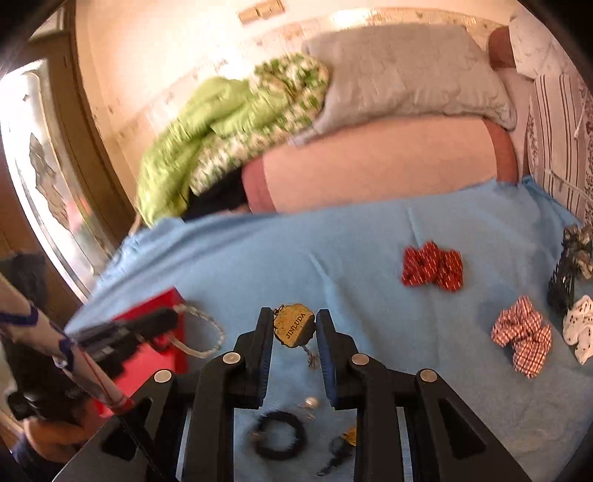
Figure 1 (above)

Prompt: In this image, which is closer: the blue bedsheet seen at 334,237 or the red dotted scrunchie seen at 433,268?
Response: The red dotted scrunchie.

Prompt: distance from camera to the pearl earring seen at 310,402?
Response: 19.5cm.

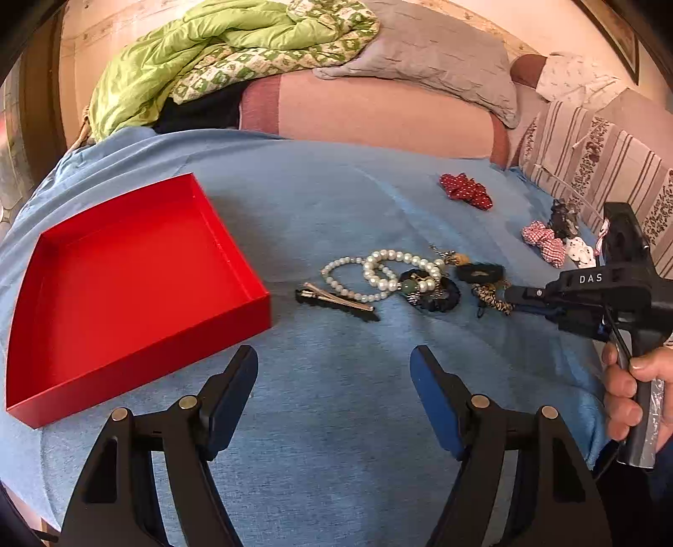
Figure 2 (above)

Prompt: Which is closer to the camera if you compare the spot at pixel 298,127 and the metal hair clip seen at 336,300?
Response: The metal hair clip seen at 336,300.

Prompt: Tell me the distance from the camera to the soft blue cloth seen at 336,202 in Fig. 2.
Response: 32.1cm.

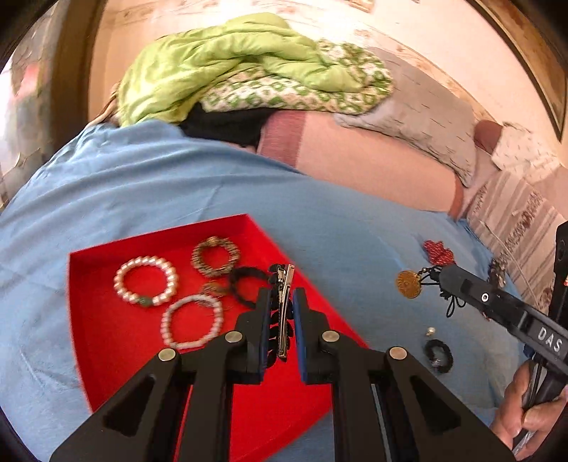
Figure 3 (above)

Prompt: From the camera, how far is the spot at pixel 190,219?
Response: 29.9cm.

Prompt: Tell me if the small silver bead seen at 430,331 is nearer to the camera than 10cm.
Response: No.

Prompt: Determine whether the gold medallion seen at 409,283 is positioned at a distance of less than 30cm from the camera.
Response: Yes.

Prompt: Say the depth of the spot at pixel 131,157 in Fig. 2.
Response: 34.2cm.

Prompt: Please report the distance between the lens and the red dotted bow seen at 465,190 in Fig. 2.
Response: 36.4cm.

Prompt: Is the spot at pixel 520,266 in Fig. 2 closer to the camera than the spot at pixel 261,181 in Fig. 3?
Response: Yes.

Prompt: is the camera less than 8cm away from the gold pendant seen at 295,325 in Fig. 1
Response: No.

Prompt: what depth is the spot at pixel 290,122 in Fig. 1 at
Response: 51.4cm.

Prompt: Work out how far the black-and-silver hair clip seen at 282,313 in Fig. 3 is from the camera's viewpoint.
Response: 10.8cm.

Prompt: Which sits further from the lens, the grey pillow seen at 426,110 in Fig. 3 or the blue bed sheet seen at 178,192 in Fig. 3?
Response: The grey pillow.

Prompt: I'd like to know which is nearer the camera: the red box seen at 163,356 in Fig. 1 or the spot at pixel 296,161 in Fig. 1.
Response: The red box seen at 163,356 in Fig. 1.

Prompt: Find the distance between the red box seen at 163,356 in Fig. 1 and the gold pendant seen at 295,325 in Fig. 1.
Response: 29.7cm.

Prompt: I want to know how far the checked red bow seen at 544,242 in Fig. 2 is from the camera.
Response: 30.3cm.

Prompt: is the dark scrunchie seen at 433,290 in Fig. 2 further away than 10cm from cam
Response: Yes.

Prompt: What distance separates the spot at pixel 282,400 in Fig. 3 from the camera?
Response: 15.1cm.

